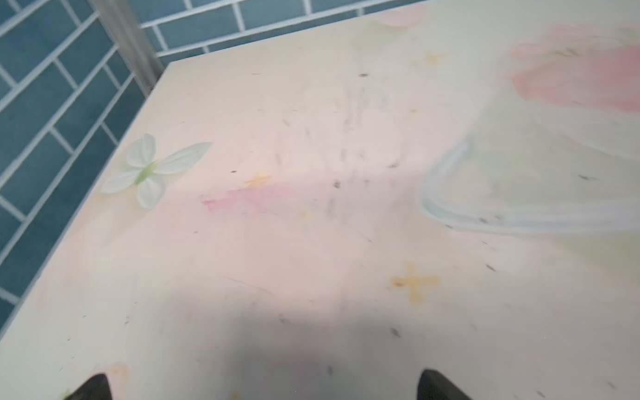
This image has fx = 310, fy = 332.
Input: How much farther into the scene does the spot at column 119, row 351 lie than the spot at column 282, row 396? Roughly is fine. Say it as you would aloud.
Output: Twenty-four millimetres
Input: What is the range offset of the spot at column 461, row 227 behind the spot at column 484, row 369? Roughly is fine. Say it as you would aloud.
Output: Forty-seven millimetres
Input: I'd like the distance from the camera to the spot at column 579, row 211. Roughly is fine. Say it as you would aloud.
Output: Two hundred one millimetres
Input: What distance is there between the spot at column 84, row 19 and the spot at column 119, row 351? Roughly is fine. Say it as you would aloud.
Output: Three hundred eighty-six millimetres
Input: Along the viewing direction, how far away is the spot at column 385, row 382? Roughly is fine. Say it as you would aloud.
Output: One hundred fifty-seven millimetres
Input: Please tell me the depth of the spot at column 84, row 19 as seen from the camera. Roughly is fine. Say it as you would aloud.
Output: Three hundred forty-eight millimetres
